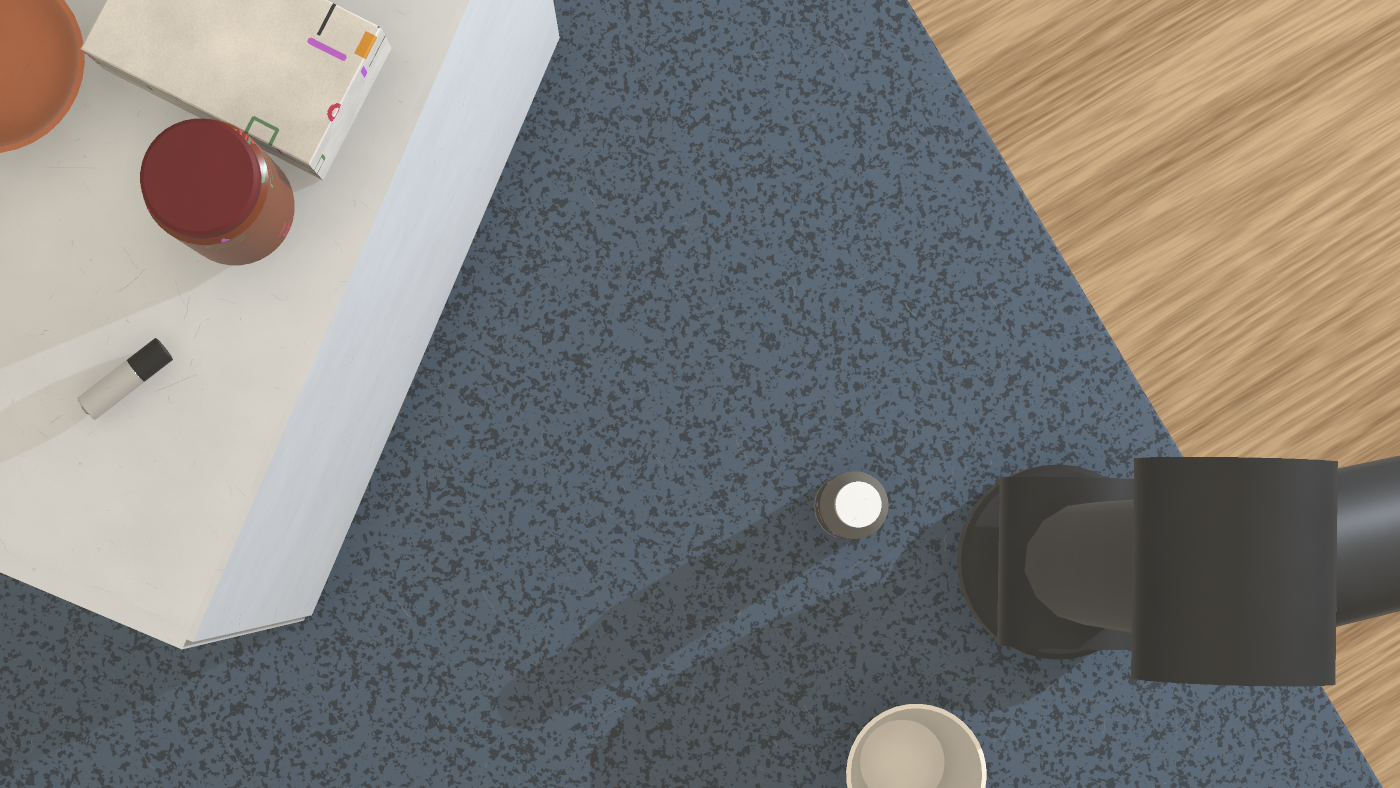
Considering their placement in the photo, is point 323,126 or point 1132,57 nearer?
point 323,126

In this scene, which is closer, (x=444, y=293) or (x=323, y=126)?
(x=323, y=126)

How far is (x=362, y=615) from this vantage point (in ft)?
6.61

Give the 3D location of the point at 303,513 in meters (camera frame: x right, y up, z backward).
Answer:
(-0.233, -0.070, -1.721)

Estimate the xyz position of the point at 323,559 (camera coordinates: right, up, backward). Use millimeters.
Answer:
(-250, -110, -1938)

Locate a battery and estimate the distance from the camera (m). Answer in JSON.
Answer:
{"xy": [124, 379], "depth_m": 1.476}

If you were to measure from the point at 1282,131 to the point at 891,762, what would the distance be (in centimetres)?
94.3

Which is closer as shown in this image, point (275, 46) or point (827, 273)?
point (275, 46)

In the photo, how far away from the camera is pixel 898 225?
2035 mm

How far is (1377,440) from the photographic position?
269.1 cm

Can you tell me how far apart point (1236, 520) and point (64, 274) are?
1.972ft

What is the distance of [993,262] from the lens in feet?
6.68

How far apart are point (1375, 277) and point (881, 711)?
904 mm

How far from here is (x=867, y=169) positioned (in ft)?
6.68

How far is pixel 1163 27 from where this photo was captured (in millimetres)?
2706

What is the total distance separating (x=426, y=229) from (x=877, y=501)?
0.37 metres

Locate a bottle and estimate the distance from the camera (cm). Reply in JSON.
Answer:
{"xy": [851, 505], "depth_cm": 191.0}

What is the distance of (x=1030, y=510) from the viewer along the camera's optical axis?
1.88m

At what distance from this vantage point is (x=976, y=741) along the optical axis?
6.266 feet
